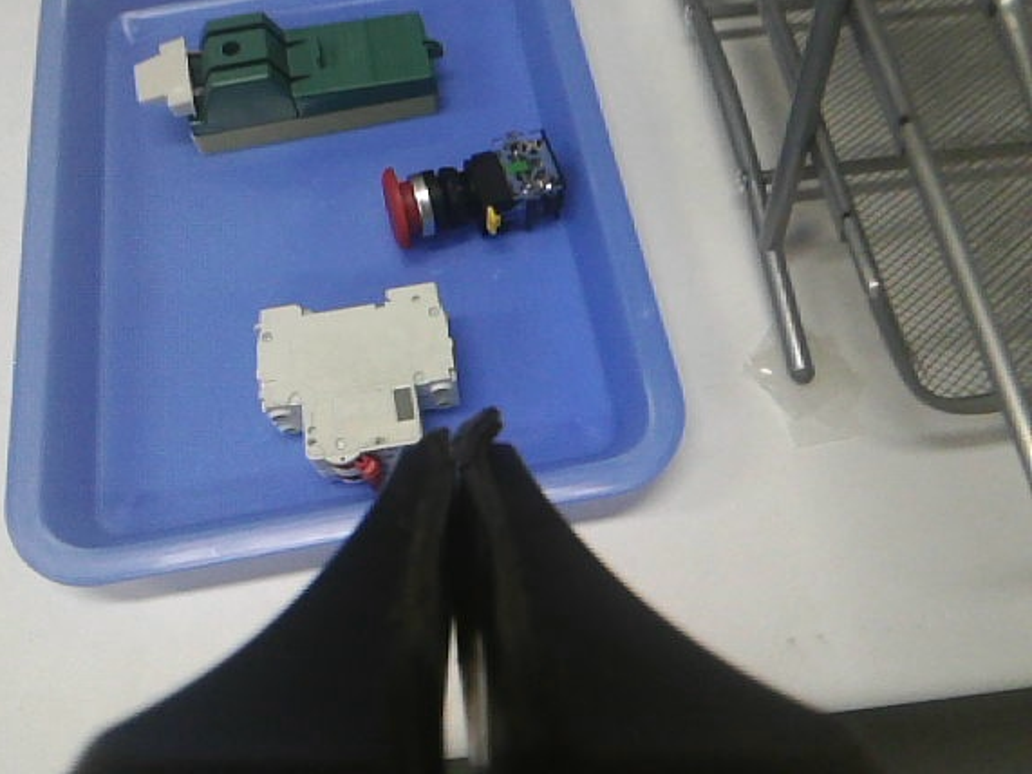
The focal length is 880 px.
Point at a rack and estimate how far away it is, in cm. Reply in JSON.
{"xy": [910, 167], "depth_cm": 27.2}
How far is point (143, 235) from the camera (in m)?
0.413
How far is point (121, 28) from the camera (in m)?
0.464
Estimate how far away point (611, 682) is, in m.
0.065
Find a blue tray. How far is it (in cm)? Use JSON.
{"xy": [150, 467], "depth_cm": 36.5}
